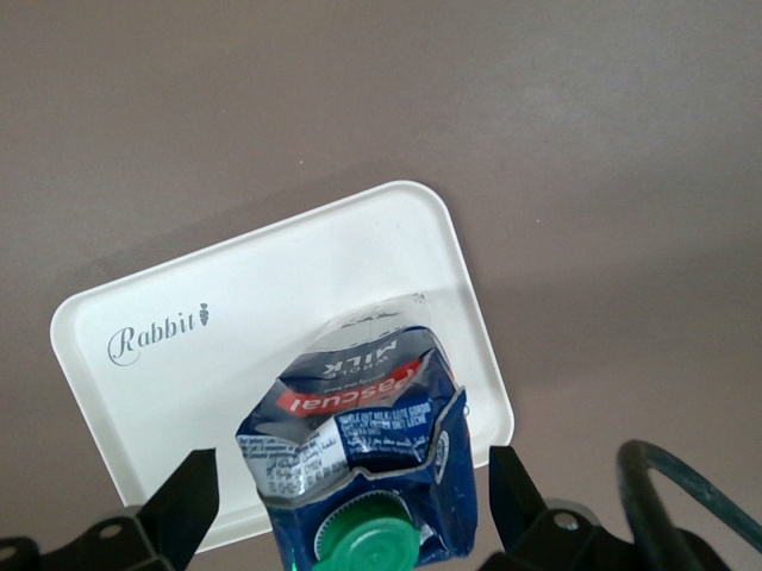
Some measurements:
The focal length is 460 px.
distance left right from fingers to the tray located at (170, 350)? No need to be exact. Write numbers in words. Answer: left: one hundred forty-six millimetres
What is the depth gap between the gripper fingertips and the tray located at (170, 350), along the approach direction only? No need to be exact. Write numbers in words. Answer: one hundred seventy-eight millimetres
